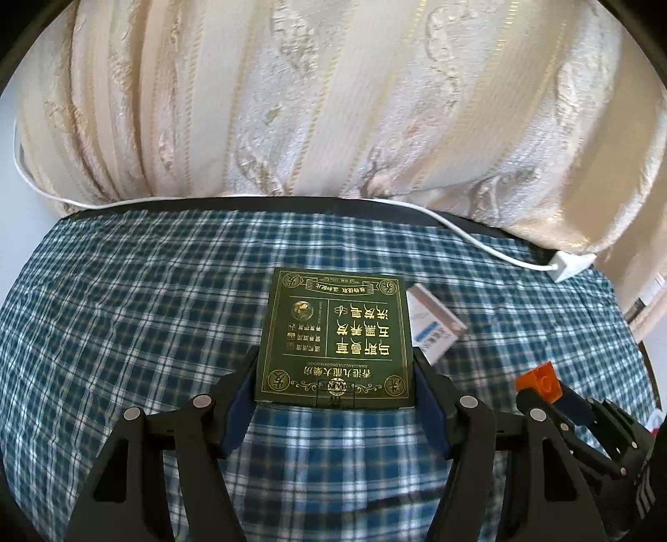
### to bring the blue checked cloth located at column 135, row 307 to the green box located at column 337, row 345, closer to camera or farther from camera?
Closer

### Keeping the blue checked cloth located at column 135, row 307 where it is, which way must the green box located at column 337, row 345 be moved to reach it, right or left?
Left

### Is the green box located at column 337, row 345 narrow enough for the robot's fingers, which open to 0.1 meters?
Yes

